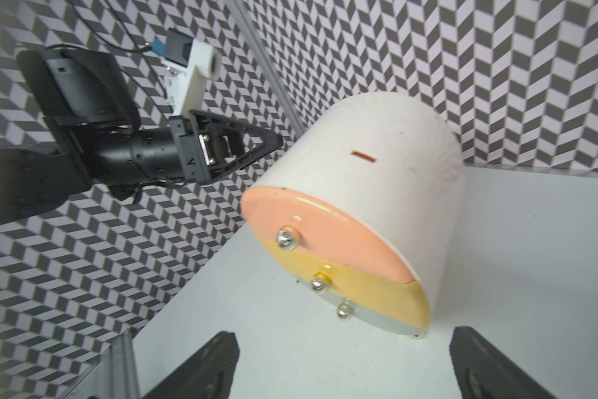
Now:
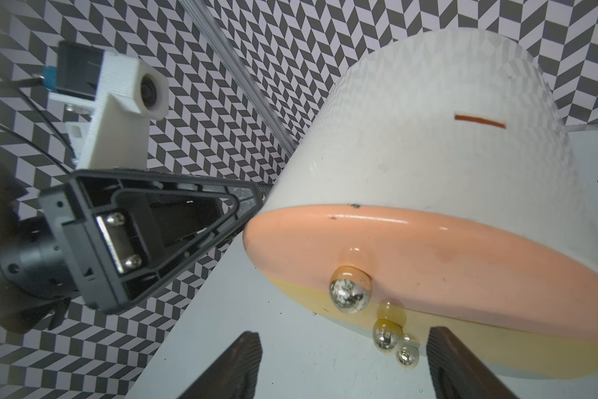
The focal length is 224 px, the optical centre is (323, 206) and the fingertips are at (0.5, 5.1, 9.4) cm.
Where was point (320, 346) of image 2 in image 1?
[295, 305]
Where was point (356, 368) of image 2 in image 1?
[315, 323]
